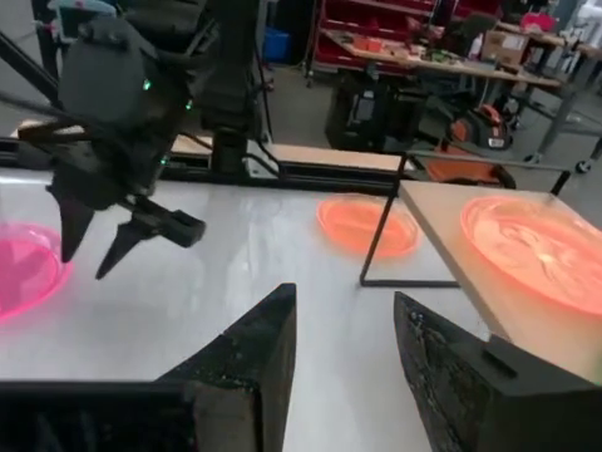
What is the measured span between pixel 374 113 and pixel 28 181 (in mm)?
2517

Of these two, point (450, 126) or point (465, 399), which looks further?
point (450, 126)

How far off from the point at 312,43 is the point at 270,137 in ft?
12.12

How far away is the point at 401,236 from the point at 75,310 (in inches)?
16.74

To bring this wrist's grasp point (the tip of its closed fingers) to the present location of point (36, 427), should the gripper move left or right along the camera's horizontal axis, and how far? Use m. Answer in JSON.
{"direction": "left", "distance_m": 0.034}

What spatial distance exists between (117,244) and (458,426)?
37.2cm

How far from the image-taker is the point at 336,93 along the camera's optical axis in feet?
9.85

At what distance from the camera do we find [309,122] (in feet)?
10.77

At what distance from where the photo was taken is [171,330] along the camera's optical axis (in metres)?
0.39

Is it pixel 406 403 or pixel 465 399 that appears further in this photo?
pixel 406 403

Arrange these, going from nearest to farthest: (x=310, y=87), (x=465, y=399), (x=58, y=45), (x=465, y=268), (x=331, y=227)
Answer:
(x=465, y=399)
(x=465, y=268)
(x=331, y=227)
(x=58, y=45)
(x=310, y=87)

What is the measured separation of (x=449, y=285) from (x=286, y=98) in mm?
3368

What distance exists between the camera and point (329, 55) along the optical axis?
3992mm

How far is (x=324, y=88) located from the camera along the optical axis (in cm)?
410.9

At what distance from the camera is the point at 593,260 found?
1.149 feet

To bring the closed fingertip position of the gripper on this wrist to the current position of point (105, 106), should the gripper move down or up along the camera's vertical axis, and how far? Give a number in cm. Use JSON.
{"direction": "up", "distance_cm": 10.3}

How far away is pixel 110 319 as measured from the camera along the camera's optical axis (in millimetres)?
389

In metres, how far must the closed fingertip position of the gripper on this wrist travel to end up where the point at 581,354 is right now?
0.22

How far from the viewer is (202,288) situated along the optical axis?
44.5 centimetres

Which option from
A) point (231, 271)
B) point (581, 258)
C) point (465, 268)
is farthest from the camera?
point (231, 271)

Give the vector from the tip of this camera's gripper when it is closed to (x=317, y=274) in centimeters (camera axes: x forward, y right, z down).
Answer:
(39.1, 1.0, 4.0)

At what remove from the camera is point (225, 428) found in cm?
4.5

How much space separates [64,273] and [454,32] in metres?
3.48

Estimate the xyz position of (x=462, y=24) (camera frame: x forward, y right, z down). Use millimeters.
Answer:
(3202, 1275, -1593)

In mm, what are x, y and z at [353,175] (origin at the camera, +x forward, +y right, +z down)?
(716, 91, -89)

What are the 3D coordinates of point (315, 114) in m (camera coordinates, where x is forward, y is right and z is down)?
(3.443, 0.121, -0.939)

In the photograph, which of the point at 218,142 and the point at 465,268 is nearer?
the point at 465,268
